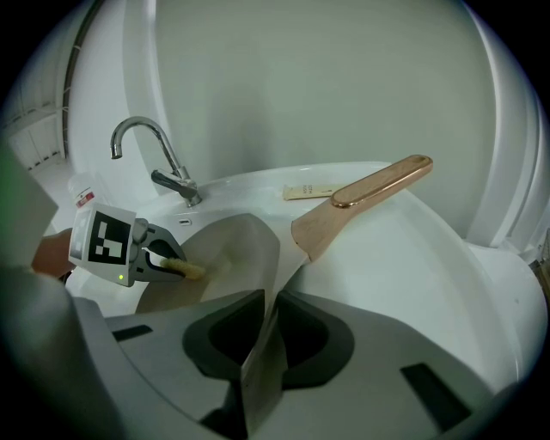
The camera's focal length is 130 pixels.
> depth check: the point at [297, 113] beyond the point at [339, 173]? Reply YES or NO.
YES.
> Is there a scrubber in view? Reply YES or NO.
YES.
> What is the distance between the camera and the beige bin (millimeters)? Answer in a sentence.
I can't spot any beige bin.
